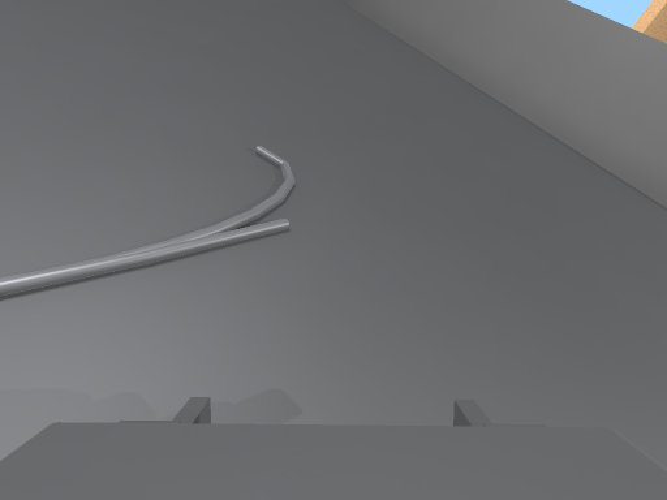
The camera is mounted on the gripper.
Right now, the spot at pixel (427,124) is 38.2 cm from the gripper tips.
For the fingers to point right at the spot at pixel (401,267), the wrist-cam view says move up.
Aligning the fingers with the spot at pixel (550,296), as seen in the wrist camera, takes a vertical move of 0.9 cm up.
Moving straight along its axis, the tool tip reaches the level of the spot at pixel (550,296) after 13.9 cm.
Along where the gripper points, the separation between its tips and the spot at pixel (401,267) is 11.3 cm.
